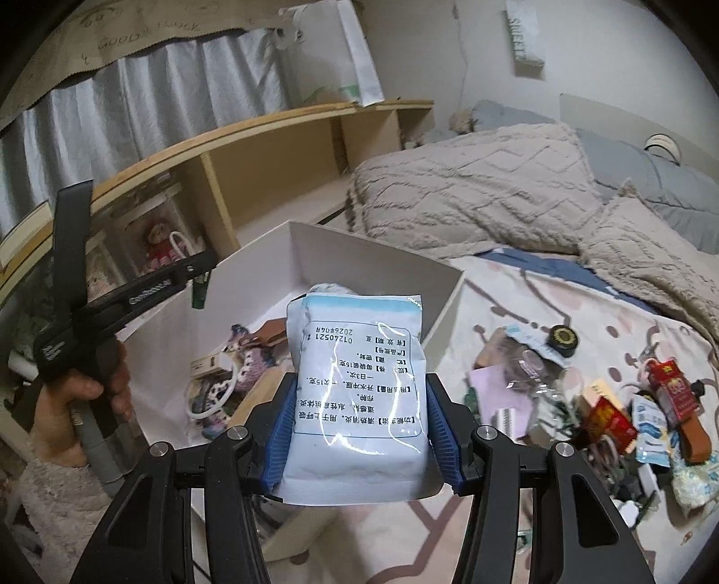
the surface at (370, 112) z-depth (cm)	82.1
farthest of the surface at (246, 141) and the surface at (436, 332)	surface at (246, 141)
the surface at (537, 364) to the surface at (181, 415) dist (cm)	43.3
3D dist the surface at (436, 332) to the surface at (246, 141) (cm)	79.3
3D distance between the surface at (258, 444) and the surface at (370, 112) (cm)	106.3
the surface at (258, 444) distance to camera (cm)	7.1
